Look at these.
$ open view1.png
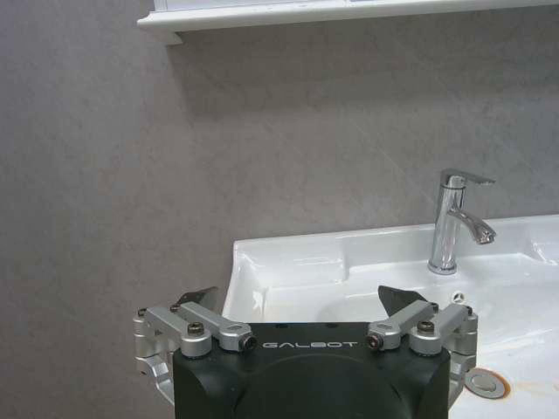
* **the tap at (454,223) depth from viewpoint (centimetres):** 60.1
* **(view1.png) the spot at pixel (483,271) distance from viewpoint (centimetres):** 63.8
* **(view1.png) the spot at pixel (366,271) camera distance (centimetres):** 66.5
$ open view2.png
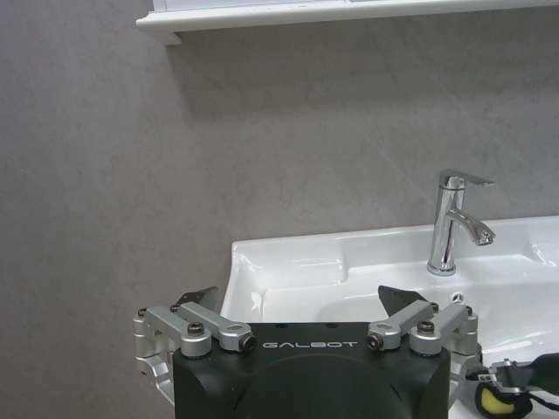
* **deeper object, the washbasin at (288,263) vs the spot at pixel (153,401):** spot at pixel (153,401)
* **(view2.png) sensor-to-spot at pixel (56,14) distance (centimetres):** 56.4
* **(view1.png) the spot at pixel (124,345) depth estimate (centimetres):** 76.1
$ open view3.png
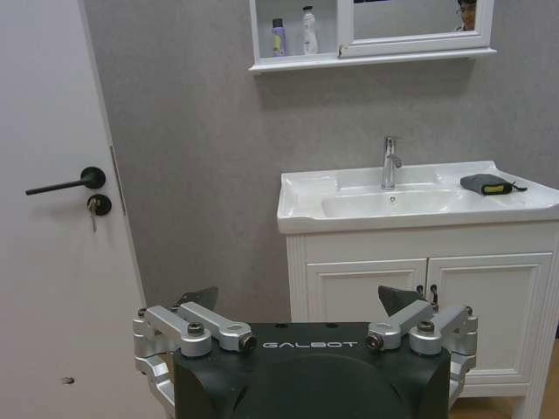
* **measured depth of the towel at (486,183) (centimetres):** 109.7
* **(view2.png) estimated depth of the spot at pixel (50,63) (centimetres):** 58.5
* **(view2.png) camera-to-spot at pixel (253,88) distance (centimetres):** 60.2
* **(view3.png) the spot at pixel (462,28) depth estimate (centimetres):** 109.3
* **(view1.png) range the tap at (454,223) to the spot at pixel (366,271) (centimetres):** 18.1
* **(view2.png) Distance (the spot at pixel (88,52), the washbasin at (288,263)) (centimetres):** 51.2
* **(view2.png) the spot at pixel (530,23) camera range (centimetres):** 58.8
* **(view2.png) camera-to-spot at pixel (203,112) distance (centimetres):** 61.3
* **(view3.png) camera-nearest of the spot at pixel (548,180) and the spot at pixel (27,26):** spot at pixel (27,26)
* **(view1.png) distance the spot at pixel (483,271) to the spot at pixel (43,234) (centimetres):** 85.7
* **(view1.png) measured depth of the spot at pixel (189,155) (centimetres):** 63.7
